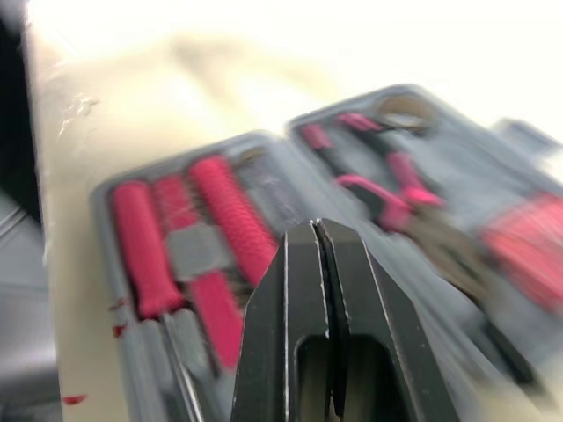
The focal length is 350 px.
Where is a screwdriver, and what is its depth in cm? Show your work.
Location: (159, 294)
Opposite edges: (138, 309), (182, 296)
Apparent size = √((182 - 138)² + (309 - 296)²) = 46 px
Actual size ≈ 2.1 cm
Depth = focal length × actual size / apparent size = 350 × 2.1 / 46 = 16.0 cm
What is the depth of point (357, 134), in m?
0.23
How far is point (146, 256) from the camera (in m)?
0.18
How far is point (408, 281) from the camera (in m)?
0.16
